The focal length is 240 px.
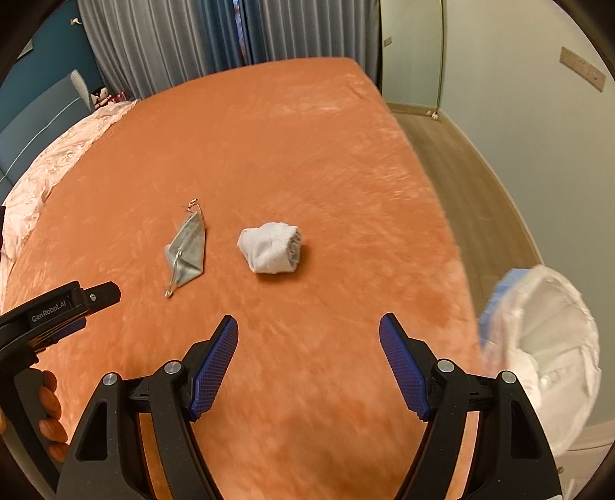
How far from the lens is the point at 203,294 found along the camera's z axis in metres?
0.266

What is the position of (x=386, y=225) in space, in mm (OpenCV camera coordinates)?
(100, -43, 297)

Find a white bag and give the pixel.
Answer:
(546,346)

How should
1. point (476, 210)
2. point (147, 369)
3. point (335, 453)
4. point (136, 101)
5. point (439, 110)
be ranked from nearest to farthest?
point (335, 453)
point (147, 369)
point (476, 210)
point (136, 101)
point (439, 110)

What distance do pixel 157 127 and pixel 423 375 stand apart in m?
0.939

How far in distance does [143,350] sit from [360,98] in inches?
28.53

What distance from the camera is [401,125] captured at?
4.515 ft

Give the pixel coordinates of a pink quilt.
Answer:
[58,162]

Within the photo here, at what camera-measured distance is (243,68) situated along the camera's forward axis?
3.131 feet

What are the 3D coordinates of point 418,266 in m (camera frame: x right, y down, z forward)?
(0.130, 0.010, 0.262)

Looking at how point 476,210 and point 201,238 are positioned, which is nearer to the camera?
point 201,238

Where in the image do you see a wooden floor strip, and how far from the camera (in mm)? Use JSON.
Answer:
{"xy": [461, 173], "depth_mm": 1085}

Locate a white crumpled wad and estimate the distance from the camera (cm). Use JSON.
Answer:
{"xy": [271, 247], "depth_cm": 23.8}

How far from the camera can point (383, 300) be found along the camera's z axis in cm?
24.3

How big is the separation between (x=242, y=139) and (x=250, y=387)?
0.462 m

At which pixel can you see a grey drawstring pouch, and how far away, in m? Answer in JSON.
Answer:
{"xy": [187, 252], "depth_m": 0.277}

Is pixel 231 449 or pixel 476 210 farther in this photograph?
pixel 476 210

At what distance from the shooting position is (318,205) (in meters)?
0.323

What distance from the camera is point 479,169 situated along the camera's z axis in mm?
1091

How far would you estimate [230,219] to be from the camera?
0.328 meters

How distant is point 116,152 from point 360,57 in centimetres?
162.2

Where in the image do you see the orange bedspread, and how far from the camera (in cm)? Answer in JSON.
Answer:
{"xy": [308, 154], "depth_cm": 39.5}

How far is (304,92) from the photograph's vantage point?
23.22 inches
